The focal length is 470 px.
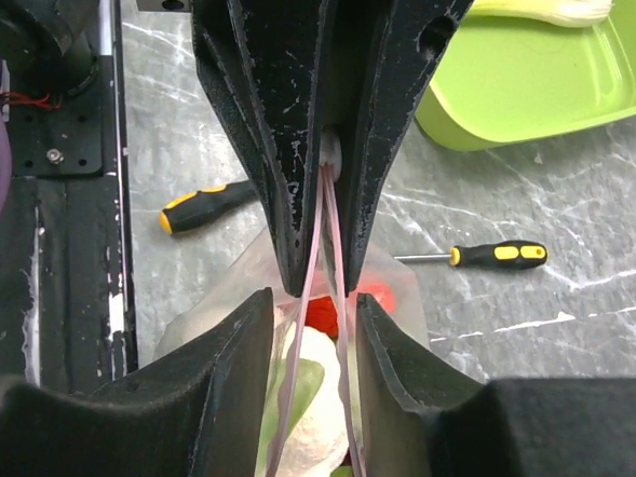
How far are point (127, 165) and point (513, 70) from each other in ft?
1.429

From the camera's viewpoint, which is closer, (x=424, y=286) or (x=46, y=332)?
(x=46, y=332)

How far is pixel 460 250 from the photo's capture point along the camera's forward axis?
1.496 ft

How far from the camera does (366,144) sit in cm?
11.1

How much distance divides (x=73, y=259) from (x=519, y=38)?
0.538 m

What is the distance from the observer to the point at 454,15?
0.306 ft

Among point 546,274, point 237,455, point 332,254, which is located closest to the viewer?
point 237,455

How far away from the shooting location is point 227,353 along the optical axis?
93 millimetres

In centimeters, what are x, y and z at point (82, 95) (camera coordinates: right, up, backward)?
(-20.4, 12.4, -40.9)

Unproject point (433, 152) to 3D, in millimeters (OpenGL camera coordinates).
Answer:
(122, 90, -492)

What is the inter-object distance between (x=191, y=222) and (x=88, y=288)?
9.8 cm

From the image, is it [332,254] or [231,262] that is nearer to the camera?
[332,254]

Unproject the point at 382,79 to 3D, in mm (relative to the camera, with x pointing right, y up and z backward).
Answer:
(14, 34, -100)

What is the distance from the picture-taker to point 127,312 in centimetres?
38.6

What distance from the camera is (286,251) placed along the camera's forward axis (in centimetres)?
12.9

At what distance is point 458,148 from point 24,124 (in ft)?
1.290

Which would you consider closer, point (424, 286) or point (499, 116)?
point (424, 286)

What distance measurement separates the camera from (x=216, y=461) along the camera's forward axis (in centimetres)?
7.0

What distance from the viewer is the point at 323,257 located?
0.134 meters

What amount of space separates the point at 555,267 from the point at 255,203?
32.5 cm

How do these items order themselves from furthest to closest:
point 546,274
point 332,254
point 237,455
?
point 546,274, point 332,254, point 237,455

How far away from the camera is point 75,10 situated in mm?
315

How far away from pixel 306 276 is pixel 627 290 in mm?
517
